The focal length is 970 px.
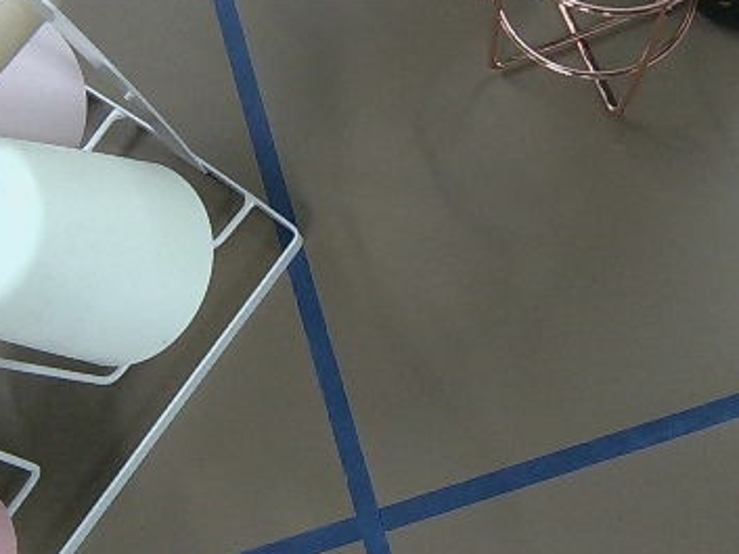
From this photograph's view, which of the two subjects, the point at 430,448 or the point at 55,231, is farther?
the point at 430,448

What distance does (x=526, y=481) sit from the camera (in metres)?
0.419

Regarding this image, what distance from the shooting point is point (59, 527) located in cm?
43.1

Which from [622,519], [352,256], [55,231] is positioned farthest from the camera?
[352,256]

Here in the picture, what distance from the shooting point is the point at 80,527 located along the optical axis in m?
0.422

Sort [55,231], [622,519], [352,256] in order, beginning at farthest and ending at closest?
[352,256] > [622,519] > [55,231]

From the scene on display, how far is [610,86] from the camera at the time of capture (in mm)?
448

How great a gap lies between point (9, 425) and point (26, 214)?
18.4 cm

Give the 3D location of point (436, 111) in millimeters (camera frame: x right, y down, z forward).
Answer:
(31, -78, 452)

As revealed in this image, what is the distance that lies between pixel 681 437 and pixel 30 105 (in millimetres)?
293

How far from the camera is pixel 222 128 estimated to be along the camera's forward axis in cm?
45.9

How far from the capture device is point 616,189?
43.9 cm

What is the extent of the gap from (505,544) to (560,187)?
0.520 ft

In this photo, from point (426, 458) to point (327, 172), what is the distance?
13.7 centimetres

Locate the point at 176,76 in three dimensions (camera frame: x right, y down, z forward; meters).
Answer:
(-0.092, -0.096, 0.466)

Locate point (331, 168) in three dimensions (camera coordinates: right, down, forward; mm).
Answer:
(-17, -51, 451)

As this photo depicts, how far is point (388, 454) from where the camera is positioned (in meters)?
0.426

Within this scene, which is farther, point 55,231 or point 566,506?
point 566,506

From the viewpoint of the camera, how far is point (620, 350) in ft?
1.396

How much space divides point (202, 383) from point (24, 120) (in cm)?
14.6

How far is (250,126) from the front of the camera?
0.458 metres

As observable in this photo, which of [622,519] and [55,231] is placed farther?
[622,519]

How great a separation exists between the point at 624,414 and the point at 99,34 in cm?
30.4
